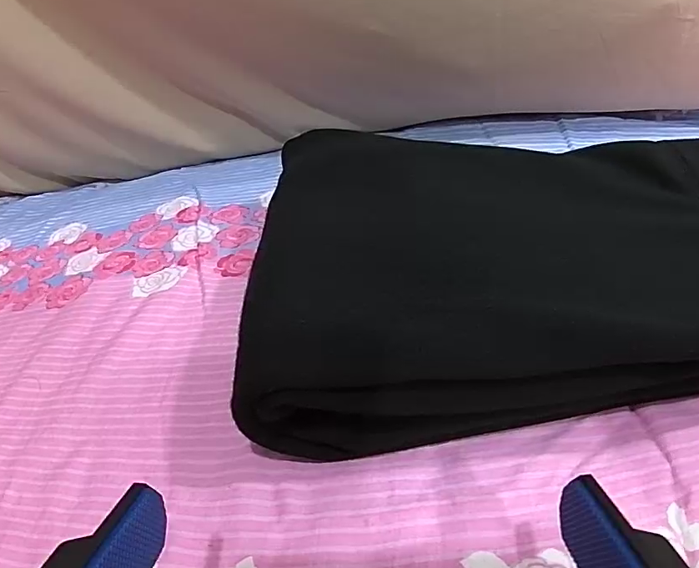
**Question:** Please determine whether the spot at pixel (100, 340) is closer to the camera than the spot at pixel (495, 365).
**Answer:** no

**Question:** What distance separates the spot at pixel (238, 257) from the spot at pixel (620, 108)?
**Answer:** 37.5 cm

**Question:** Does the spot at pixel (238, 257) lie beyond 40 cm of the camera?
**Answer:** no

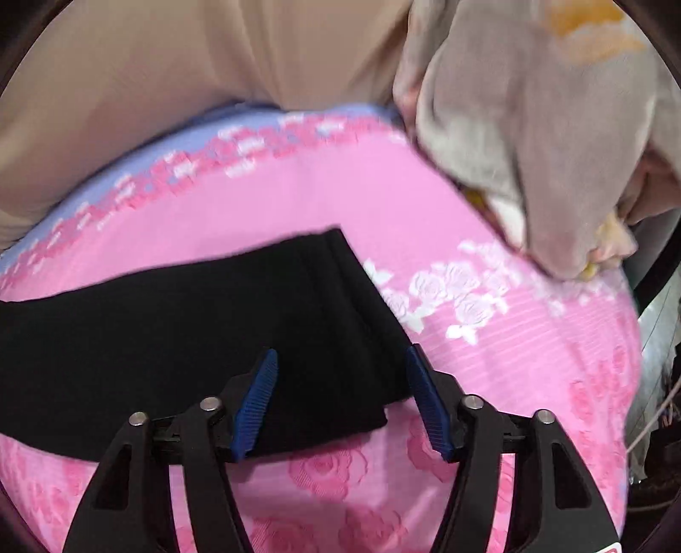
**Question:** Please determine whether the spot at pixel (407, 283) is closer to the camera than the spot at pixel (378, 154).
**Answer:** yes

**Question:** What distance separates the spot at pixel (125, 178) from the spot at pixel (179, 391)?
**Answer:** 37.7 cm

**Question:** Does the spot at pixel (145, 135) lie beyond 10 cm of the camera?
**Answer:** yes

